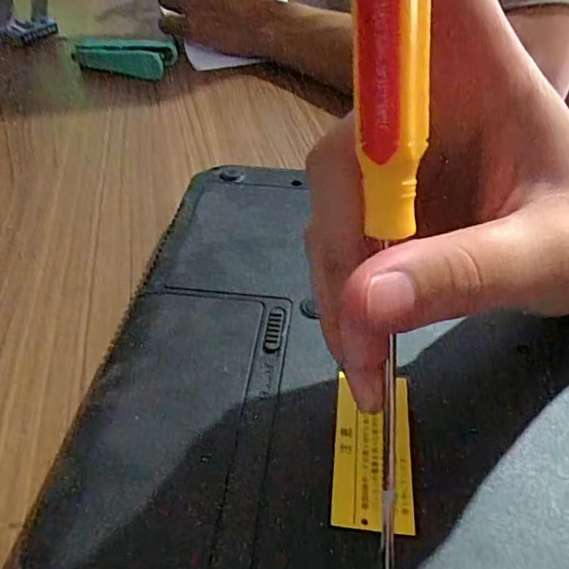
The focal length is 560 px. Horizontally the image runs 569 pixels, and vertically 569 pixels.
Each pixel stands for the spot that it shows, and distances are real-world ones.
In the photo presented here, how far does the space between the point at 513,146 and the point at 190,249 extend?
169 mm

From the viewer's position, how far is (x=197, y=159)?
40.6cm

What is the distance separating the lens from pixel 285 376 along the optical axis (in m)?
0.212

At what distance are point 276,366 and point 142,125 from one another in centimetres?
29.6

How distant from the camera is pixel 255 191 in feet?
1.001

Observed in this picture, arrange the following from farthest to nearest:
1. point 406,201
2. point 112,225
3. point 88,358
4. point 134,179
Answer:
point 134,179, point 112,225, point 88,358, point 406,201

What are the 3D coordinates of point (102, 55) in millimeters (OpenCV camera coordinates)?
(-168, -212, 522)

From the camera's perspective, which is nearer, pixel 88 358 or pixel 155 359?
pixel 155 359

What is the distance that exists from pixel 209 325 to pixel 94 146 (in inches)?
9.66

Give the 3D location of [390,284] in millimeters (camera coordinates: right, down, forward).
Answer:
(21, 0, 109)

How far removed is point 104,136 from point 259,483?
1.089 feet

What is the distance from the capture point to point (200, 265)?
0.259 meters

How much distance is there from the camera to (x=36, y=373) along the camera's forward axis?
0.835 ft

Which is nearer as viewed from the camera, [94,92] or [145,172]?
[145,172]

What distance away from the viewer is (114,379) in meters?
0.210

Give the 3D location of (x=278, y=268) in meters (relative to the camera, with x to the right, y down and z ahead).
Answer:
(-0.003, -0.007, 0.259)

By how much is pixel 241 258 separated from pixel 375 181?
15.4 cm

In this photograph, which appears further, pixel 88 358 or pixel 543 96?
pixel 88 358

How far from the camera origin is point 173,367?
21.4 centimetres

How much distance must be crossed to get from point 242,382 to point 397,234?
0.108 metres

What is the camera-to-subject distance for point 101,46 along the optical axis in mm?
528

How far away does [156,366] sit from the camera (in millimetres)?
215

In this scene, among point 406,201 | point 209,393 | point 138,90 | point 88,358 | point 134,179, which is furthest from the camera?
point 138,90
